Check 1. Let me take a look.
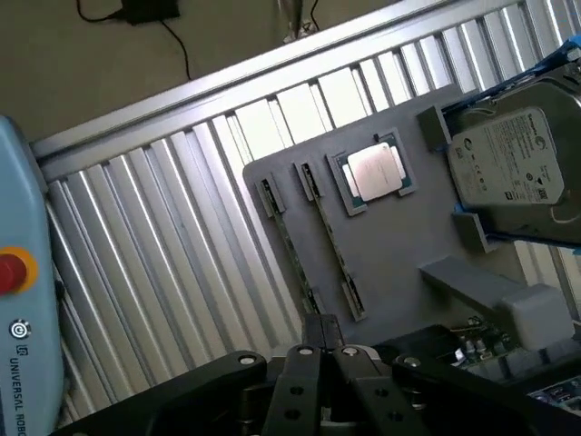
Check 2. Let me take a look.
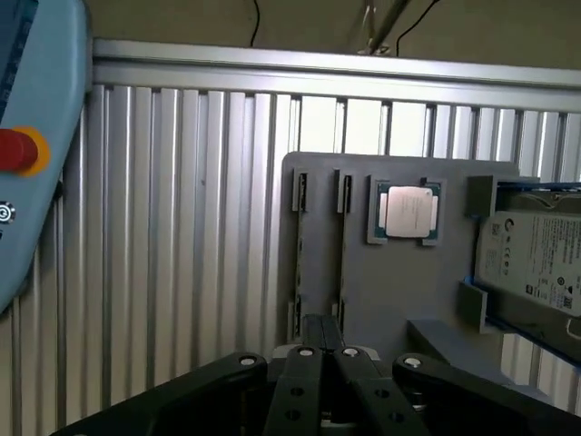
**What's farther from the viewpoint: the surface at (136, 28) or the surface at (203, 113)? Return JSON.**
{"result": "surface at (136, 28)"}

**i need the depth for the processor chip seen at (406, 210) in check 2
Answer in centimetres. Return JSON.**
{"result_cm": 29.7}

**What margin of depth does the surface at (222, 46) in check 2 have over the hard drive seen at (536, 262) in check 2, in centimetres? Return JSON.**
{"result_cm": 6.2}

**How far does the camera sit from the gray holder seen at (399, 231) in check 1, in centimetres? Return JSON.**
{"result_cm": 32.1}

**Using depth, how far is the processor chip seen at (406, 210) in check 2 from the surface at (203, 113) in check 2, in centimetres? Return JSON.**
{"result_cm": 19.3}

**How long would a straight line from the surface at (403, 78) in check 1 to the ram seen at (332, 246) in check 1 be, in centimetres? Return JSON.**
{"result_cm": 16.5}

